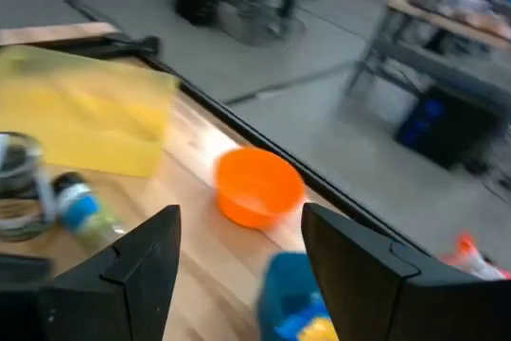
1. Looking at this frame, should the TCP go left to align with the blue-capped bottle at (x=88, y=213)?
yes
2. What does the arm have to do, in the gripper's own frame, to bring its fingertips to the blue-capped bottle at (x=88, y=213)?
left: 139 mm / down: 91 mm / forward: 171 mm
